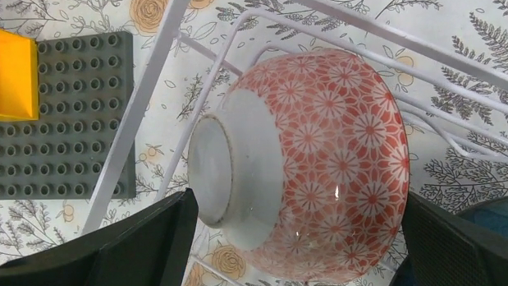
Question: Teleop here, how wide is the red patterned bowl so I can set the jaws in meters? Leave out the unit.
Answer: 0.08

